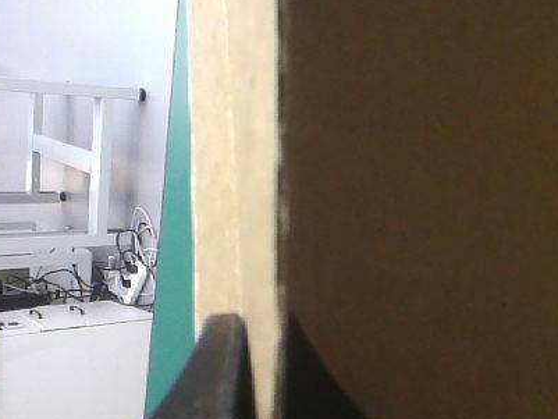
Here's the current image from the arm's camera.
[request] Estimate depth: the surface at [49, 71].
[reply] 3170 mm
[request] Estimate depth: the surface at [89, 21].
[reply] 2775 mm
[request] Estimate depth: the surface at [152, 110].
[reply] 2366 mm
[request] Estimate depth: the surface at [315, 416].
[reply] 84 mm
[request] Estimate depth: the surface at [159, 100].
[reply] 2312 mm
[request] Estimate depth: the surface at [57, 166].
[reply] 3087 mm
